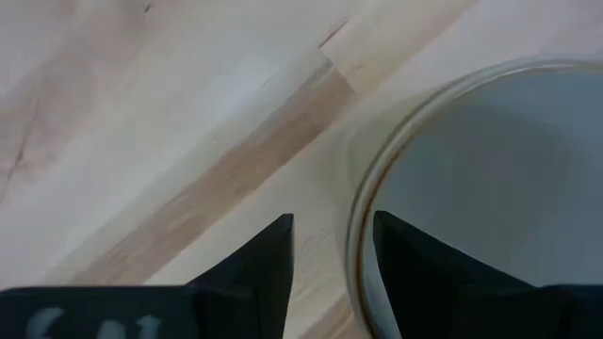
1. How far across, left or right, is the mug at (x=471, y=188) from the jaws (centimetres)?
9.1 cm to the right.
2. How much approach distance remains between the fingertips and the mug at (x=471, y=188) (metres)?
0.074 m.
